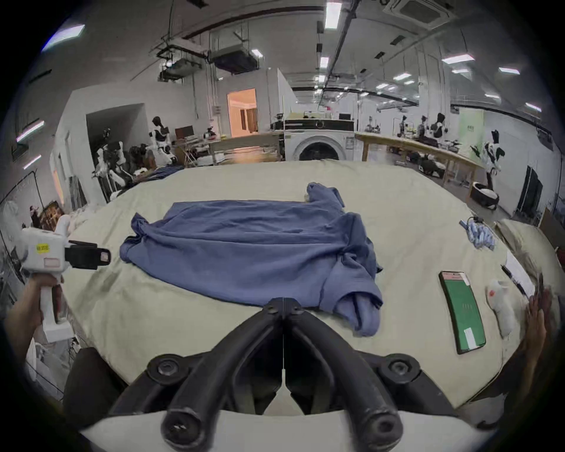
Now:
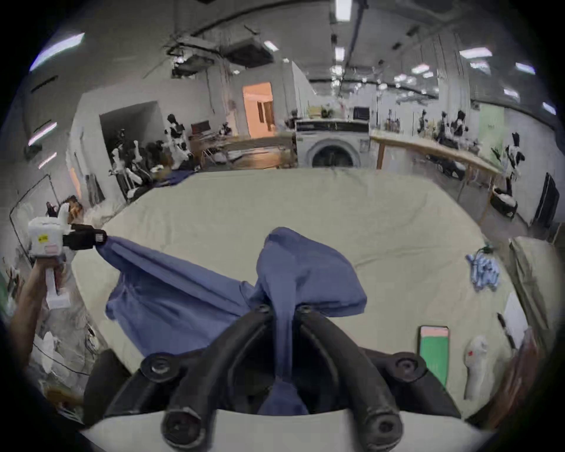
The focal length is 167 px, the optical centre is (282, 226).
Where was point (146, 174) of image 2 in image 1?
[130, 176]
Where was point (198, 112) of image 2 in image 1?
[183, 117]
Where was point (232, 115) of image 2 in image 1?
[215, 120]
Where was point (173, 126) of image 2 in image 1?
[158, 129]
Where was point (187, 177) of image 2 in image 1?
[175, 172]
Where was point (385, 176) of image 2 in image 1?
[373, 164]
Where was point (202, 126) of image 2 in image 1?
[186, 131]
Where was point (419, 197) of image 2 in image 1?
[406, 181]
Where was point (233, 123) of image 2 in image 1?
[216, 128]
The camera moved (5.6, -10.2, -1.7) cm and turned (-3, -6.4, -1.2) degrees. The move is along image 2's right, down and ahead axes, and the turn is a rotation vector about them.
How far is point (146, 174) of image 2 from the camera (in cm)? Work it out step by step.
Same point in image 1: (130, 176)
Lens distortion: too large to triangulate
Depth by eye ≈ 228.9 cm
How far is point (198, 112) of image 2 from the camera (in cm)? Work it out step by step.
Same point in image 1: (183, 117)
Lens distortion: too large to triangulate
Depth by eye ≈ 447.3 cm
